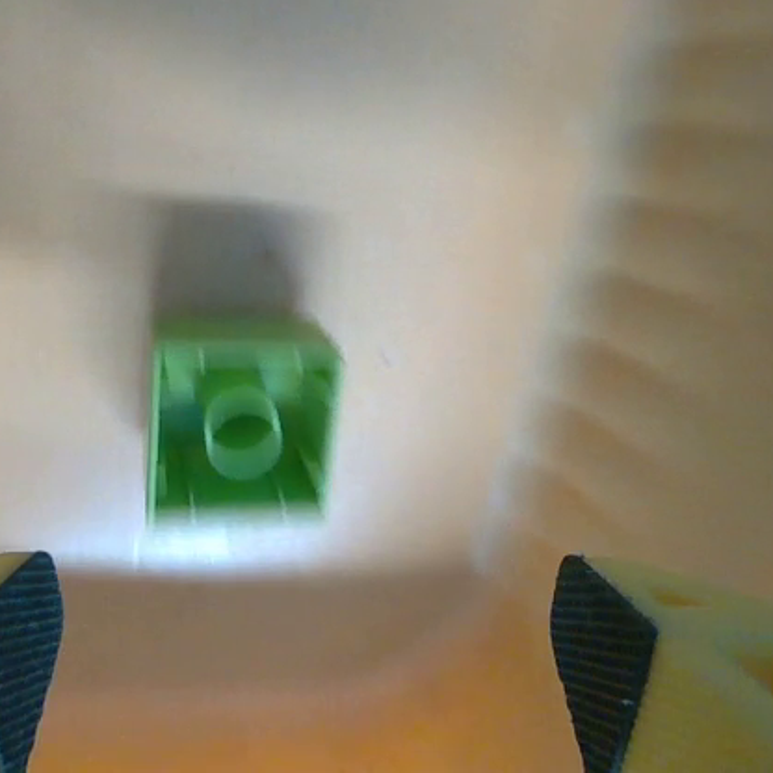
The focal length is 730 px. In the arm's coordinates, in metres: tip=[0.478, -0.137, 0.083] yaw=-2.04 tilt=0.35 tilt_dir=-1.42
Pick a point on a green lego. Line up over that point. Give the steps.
Green lego: at (240, 420)
Where the gripper would land: (244, 463)
Offset right in the image ≈ 0.000 m
Offset up in the image ≈ 0.007 m
Image right, in the arm's axes = (cos(yaw), sin(yaw)) = (cos(-2.04), sin(-2.04)) = (-0.452, -0.892)
Image up, in the arm's axes = (-sin(yaw), cos(yaw)) = (0.892, -0.452)
Move = offset right × image right + offset up × image up = 0.000 × (-0.452, -0.892) + 0.007 × (0.892, -0.452) = (0.006, -0.003) m
New position = tip + move = (0.478, -0.137) + (0.006, -0.003) = (0.484, -0.140) m
Length of the move = √(0.006² + (-0.003)²) = 0.007 m
Lined up before the move (within 0.02 m)? 0.007 < 0.02, so yes
